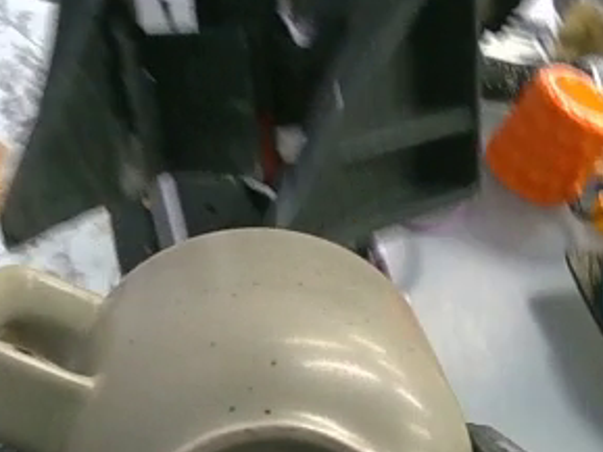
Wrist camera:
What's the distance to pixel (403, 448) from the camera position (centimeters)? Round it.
11 centimeters.

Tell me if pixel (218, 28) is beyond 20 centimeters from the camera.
Yes.

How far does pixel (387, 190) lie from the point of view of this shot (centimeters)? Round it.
24 centimeters.

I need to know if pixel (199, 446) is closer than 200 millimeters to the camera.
Yes.

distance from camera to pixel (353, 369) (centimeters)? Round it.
11 centimeters.

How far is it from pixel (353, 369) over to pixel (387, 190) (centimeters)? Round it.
13 centimeters.

